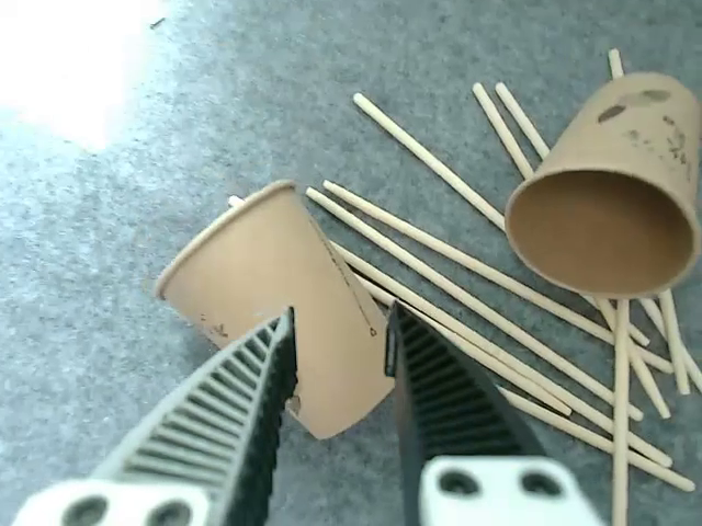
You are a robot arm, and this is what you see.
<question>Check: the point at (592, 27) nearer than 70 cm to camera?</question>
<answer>yep</answer>
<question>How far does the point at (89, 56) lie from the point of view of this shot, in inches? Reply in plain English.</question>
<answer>The depth of the point at (89, 56) is 10.2 in.</answer>
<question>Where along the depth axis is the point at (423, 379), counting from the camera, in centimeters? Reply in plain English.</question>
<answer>Along the camera's viewing axis, the point at (423, 379) is 10.4 cm out.</answer>
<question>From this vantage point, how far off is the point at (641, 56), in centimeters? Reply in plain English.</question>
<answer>From where the picture was taken, the point at (641, 56) is about 28.7 cm away.</answer>
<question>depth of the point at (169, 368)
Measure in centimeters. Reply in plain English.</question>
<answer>Relative to the camera, the point at (169, 368) sits at a depth of 22.4 cm.</answer>
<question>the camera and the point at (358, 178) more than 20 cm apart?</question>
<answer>yep</answer>
